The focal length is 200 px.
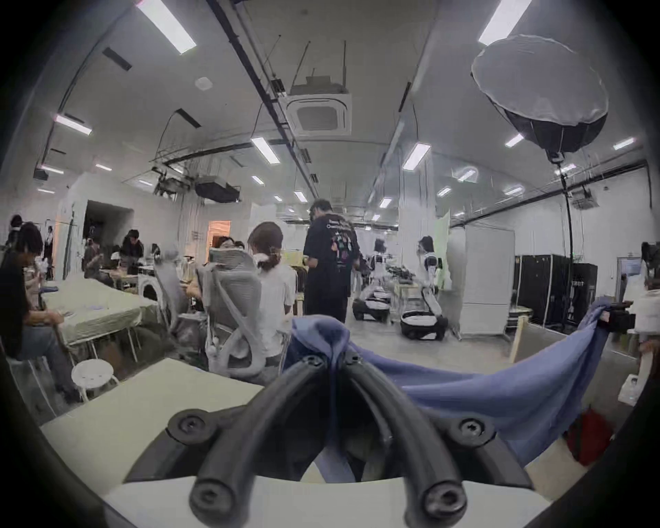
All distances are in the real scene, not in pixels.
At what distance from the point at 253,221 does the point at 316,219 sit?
5.725 m

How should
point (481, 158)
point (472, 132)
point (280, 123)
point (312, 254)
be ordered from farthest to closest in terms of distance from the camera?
point (481, 158) > point (472, 132) > point (280, 123) > point (312, 254)

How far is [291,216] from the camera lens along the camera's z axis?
7.044m

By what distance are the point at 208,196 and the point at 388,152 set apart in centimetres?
606.1

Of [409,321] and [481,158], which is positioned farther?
[481,158]

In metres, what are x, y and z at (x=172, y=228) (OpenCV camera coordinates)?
(-5.702, -1.318, 5.504)

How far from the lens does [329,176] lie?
704.3cm

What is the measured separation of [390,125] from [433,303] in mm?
4659

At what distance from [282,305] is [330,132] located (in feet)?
10.158

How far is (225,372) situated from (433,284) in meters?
2.799

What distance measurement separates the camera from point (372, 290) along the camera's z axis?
3.690 m

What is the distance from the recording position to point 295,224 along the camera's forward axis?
23.667 ft

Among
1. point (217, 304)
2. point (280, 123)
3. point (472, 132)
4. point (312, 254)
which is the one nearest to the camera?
point (217, 304)

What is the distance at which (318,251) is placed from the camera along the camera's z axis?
53.17 inches

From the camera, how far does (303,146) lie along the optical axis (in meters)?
5.854

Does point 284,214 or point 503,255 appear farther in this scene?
point 284,214

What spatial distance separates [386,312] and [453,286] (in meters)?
1.311

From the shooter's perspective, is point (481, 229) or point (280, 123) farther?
point (280, 123)

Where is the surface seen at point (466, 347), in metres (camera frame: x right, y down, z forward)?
(1.967, 1.195, 2.231)

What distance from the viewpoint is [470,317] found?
2.504m

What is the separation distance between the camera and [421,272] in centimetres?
266.1

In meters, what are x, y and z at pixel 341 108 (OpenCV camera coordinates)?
(0.156, -2.255, 2.236)

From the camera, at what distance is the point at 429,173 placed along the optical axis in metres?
5.291
